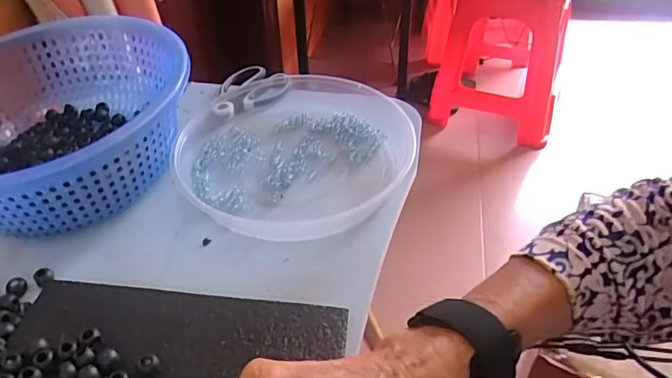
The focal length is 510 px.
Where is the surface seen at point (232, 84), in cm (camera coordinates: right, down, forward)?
(-13.4, -13.6, 63.8)

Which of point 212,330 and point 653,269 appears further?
point 212,330

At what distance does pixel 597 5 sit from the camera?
7.827 feet

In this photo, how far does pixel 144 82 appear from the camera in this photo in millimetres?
579

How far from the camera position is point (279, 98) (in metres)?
0.60

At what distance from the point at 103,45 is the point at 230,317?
0.38 metres

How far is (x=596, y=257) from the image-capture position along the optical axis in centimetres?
30.1

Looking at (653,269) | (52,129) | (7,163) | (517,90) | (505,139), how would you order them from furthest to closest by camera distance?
1. (517,90)
2. (505,139)
3. (52,129)
4. (7,163)
5. (653,269)

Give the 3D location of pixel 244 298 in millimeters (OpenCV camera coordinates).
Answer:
(-72, 84, 396)

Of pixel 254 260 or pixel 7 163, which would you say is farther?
pixel 7 163

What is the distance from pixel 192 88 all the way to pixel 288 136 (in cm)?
17.4

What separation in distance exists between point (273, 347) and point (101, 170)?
0.20 meters

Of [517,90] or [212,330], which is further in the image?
[517,90]

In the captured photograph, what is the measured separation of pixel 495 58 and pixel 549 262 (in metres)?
2.09

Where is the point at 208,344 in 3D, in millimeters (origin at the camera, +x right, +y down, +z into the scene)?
(-92, 110, 365)

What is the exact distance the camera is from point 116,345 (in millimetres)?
364

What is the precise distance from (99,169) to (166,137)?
0.09 m

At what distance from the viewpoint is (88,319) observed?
14.94 inches

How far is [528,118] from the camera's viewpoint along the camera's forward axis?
5.856 feet

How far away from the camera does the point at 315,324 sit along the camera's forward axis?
37.4 centimetres

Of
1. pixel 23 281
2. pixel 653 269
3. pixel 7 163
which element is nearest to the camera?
pixel 653 269

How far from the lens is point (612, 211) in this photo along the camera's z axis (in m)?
0.32

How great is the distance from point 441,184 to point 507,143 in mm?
334
